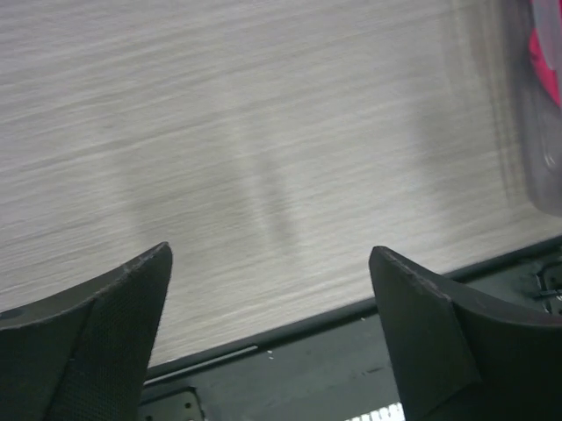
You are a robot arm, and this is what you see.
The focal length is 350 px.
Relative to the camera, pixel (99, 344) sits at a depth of three inches.
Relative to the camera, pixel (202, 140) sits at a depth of fourteen inches.
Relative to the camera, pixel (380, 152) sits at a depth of fifteen inches.
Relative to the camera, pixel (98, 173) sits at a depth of thirteen inches.
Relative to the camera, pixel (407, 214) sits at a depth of fifteen inches.
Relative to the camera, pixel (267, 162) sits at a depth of fourteen inches.
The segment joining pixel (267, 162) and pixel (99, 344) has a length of eleven inches.
